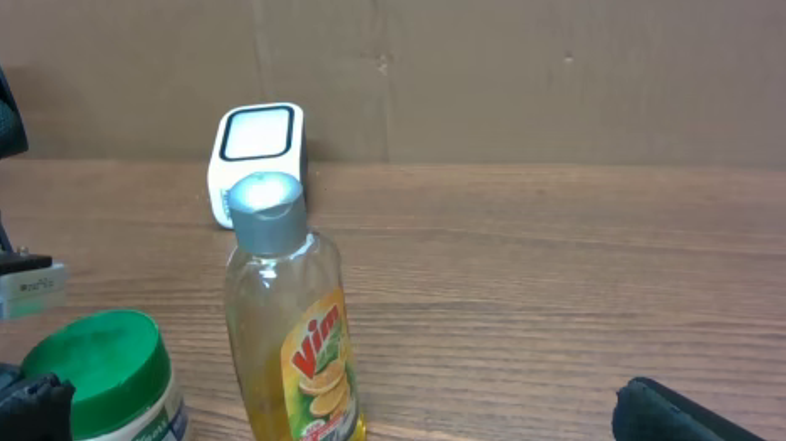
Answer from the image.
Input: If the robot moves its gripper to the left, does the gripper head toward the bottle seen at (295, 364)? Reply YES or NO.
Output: YES
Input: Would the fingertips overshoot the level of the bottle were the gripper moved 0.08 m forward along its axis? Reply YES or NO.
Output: NO
